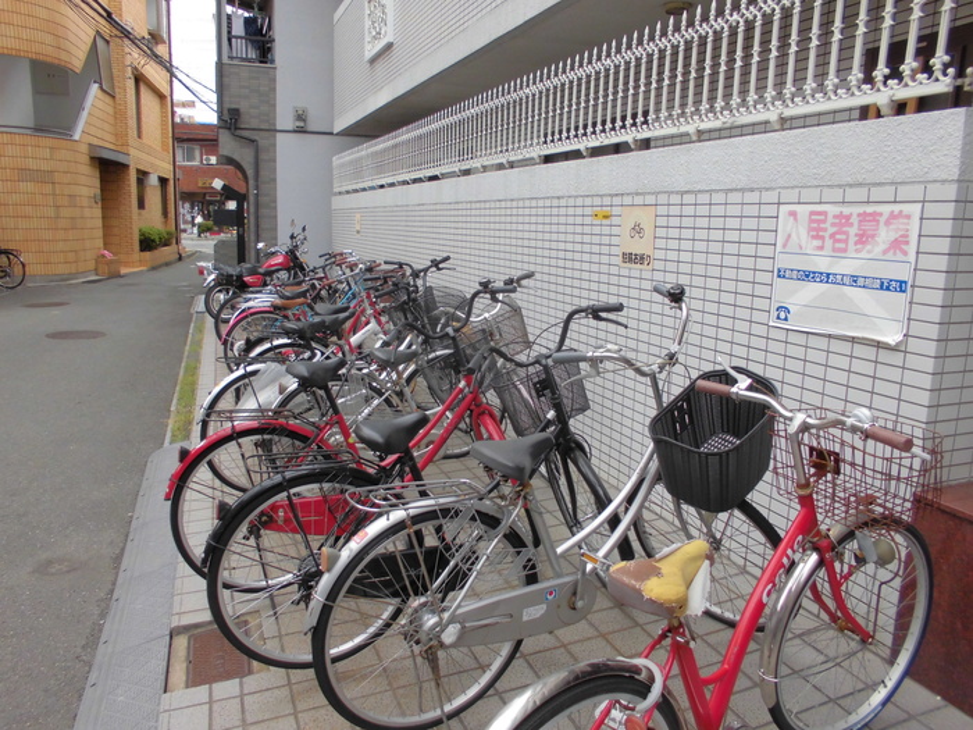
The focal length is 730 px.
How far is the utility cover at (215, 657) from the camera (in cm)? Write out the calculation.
Edges: (187, 667), (252, 667)
Actual size ~ 22.6 cm
Apparent size = 252 - 187 = 65 px
Depth = focal length * actual size / apparent size = 730 * 22.6 / 65 = 253.8 cm
